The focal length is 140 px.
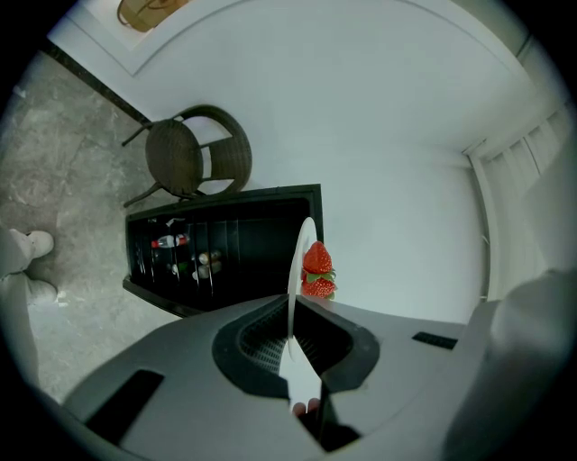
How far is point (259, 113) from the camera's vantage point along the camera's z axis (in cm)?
65.3

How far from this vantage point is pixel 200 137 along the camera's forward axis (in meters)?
0.690

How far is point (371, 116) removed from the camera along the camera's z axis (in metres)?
0.632

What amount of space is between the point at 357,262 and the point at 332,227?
0.290 meters

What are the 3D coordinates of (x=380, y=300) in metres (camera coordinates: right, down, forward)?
(0.625, 0.491, 0.777)

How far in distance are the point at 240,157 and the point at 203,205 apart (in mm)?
536

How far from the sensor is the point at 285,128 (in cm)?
80.0

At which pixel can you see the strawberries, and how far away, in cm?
(317, 270), 13.3 cm

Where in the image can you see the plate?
(298, 258)

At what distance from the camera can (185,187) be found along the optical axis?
615 mm

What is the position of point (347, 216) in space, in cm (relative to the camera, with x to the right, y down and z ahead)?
(38.7, -8.8, 86.5)

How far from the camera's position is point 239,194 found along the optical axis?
36.7cm

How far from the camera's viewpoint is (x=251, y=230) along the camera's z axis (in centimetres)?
65.4

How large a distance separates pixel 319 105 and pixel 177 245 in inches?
43.92

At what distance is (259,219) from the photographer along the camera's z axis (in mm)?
650

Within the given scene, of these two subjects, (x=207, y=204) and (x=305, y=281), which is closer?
(x=305, y=281)

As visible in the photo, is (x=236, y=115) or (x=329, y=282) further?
(x=236, y=115)

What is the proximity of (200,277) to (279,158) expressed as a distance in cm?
92.0

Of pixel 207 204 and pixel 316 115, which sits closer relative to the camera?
pixel 207 204
